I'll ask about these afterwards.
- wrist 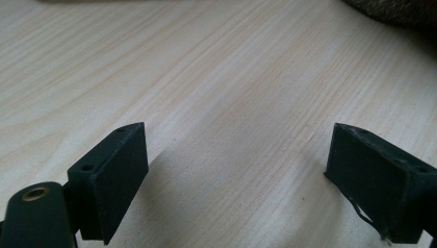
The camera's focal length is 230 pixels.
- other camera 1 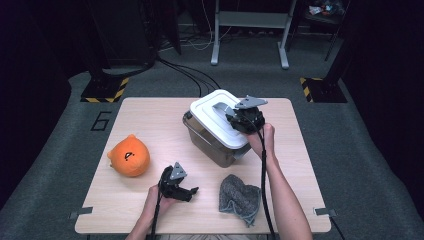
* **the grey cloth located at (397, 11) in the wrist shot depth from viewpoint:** 5.5 inches
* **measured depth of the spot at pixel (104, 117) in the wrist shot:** 4.6 inches
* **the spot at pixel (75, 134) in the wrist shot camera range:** 4.4 inches
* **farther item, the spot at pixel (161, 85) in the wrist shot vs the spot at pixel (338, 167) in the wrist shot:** the spot at pixel (161, 85) in the wrist shot
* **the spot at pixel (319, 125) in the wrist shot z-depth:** 4.5 inches
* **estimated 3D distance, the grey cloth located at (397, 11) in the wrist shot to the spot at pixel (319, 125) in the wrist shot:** 3.8 inches
